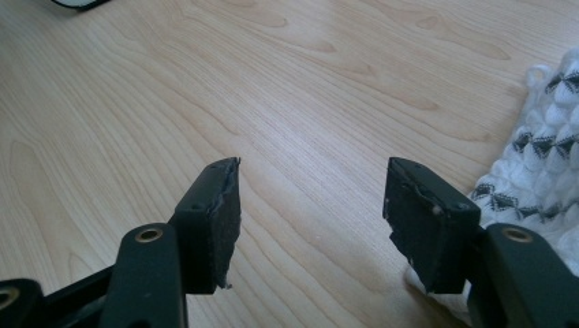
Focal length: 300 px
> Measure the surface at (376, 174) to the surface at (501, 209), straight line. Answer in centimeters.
The surface at (501, 209) lies at a distance from the surface at (376, 174) of about 6.0 cm.
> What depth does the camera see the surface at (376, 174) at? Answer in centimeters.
The surface at (376, 174) has a depth from the camera of 16.9 cm.
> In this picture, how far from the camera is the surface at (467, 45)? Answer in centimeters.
The distance from the camera to the surface at (467, 45) is 19.5 cm.
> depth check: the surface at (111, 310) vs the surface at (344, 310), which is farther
Comparing how far the surface at (111, 310) and the surface at (344, 310) are from the camera, the farther is the surface at (344, 310).
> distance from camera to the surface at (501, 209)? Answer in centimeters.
The depth of the surface at (501, 209) is 13.1 cm.
